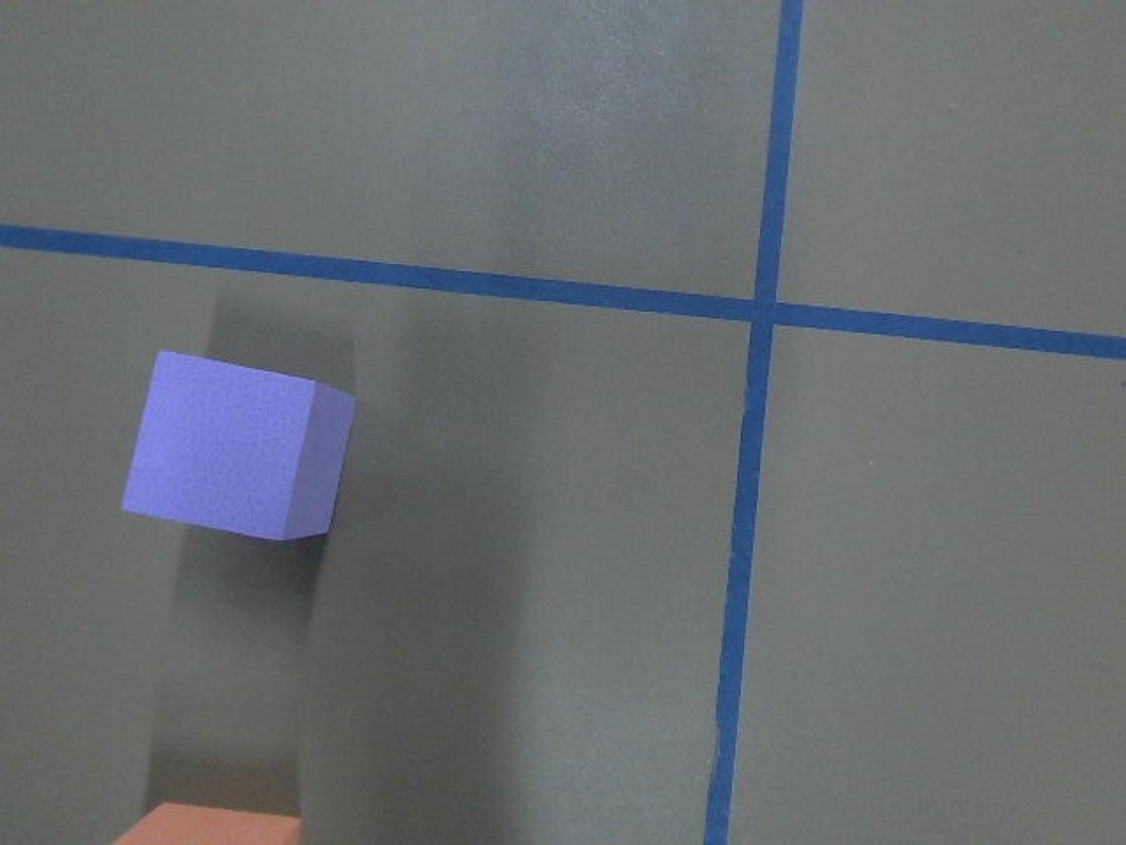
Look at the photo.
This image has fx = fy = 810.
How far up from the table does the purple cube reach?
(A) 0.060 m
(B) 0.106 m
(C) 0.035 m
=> (A)
